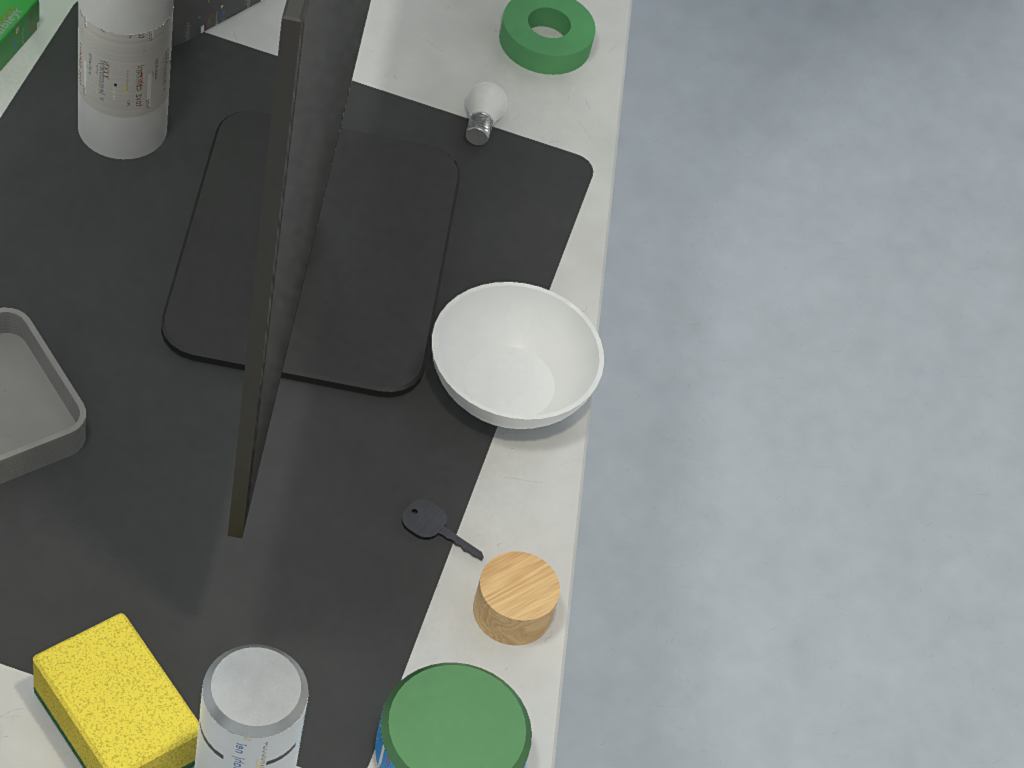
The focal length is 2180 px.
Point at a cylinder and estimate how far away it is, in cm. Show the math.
Pixel: (516, 598)
Edges: (501, 642), (530, 554)
Span in pixels = sqrt((530 - 501)^2 + (642 - 554)^2) = 93 px
Physical span ≈ 5.4 cm
Distance from the camera = focal length * physical span / span in pixels = 2180 * 5.4 / 93 = 126.6 cm
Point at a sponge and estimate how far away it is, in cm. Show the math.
Pixel: (115, 700)
Edges: (67, 742), (166, 676)
Span in pixels = sqrt((166 - 67)^2 + (742 - 676)^2) = 119 px
Physical span ≈ 6.4 cm
Distance from the camera = focal length * physical span / span in pixels = 2180 * 6.4 / 119 = 117.2 cm
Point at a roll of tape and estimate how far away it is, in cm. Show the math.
Pixel: (545, 48)
Edges: (499, 37), (593, 37)
Span in pixels = 593 - 499 = 94 px
Physical span ≈ 6.9 cm
Distance from the camera = focal length * physical span / span in pixels = 2180 * 6.9 / 94 = 160.0 cm
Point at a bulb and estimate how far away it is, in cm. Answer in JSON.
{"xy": [484, 111], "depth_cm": 152.0}
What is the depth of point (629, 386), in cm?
228.4
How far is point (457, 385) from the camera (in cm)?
138.7
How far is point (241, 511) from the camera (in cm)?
115.0
